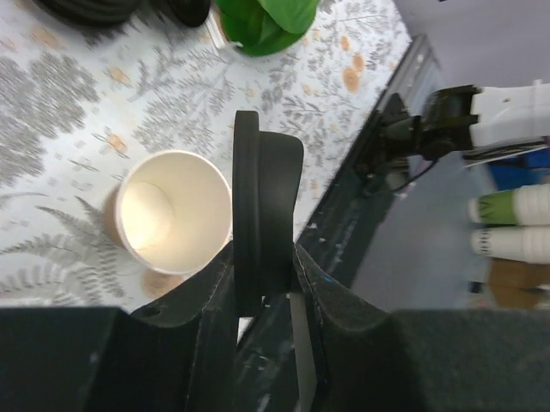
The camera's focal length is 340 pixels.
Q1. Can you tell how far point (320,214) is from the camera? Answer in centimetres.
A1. 46.6 centimetres

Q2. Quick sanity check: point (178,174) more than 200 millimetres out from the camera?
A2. Yep

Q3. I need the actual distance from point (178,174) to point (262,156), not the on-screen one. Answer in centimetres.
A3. 17.6 centimetres

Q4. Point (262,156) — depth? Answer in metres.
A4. 0.121 metres

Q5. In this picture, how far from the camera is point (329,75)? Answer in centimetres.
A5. 49.0 centimetres

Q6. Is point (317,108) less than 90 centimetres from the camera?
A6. Yep

